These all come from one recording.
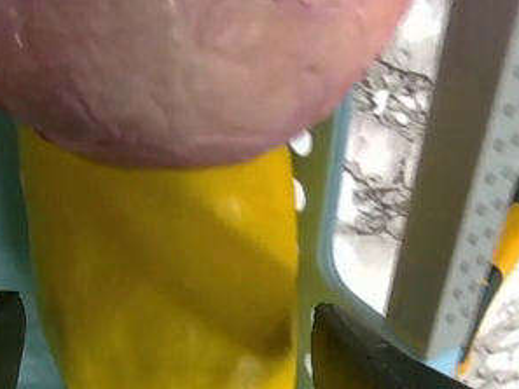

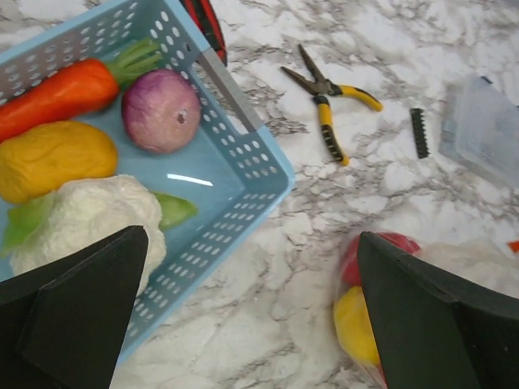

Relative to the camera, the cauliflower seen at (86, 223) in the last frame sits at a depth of 247 mm.
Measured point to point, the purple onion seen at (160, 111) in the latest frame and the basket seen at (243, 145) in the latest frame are 87 mm apart.
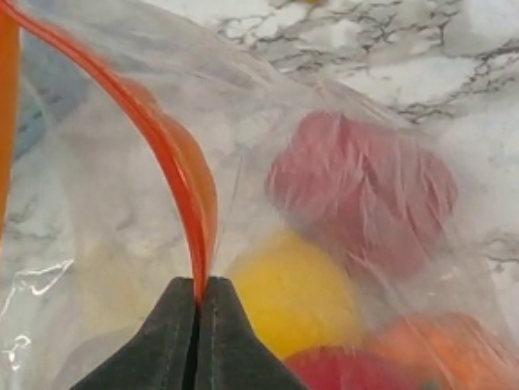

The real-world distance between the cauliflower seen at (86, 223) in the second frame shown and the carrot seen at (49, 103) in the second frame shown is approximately 110 mm.
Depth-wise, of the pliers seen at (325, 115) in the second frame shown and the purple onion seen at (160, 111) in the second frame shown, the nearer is the purple onion.
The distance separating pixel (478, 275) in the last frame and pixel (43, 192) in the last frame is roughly 277 mm.
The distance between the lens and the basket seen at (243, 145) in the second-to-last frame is 352 mm.
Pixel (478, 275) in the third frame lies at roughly 354 mm from the camera.
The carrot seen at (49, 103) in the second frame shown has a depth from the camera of 285 mm.
